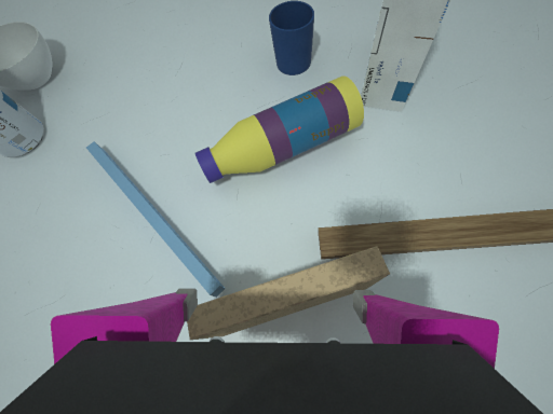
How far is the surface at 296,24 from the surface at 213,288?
28.2 cm
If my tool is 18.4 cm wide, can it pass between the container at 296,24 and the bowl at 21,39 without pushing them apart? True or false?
True
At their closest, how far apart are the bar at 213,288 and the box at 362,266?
1.3 cm
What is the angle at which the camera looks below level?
67 deg
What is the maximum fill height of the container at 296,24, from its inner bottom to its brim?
4.6 cm
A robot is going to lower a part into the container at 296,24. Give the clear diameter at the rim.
4.1 cm
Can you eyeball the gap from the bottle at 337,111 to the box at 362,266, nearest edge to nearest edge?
10.4 cm
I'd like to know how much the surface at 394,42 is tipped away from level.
90 deg
